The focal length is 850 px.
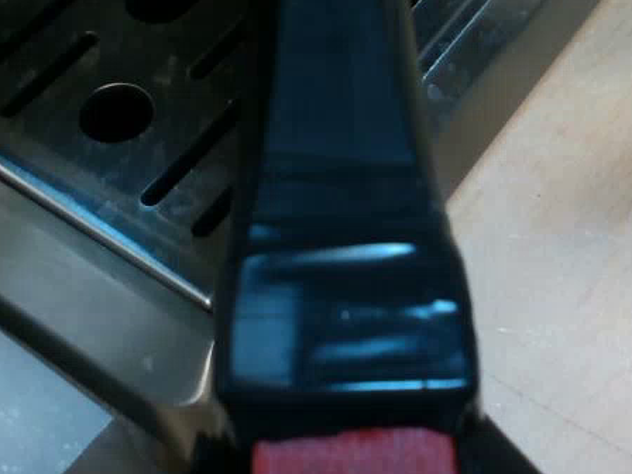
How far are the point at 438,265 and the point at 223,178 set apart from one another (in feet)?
0.408

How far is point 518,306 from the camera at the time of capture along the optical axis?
0.246 meters

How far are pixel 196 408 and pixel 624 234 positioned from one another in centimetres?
14.4

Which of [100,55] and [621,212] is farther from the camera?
[621,212]

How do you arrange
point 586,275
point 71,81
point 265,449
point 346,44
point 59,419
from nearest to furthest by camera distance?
point 265,449
point 346,44
point 59,419
point 71,81
point 586,275

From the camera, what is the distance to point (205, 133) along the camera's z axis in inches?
8.43

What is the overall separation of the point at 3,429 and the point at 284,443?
120 mm

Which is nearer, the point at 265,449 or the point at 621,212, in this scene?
the point at 265,449

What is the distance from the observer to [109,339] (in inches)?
7.50

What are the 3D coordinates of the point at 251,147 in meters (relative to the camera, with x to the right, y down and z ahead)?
(-0.007, -0.010, 0.097)

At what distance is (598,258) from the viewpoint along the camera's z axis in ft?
0.831

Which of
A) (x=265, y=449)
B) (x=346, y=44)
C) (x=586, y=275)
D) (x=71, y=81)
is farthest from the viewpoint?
(x=586, y=275)

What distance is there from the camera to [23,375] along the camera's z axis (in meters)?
0.188

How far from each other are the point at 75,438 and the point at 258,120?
108mm

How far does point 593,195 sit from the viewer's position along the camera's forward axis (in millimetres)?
265

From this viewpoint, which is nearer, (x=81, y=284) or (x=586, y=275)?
(x=81, y=284)

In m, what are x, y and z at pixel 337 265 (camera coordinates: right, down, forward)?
(0.002, 0.003, 0.087)

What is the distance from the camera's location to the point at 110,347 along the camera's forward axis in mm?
190

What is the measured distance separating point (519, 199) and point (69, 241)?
13.8 cm

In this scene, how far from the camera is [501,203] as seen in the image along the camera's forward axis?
265 mm

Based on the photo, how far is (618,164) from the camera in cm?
27.1

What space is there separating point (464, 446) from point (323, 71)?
0.047 metres

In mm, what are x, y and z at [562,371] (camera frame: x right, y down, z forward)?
(68, 37, 235)
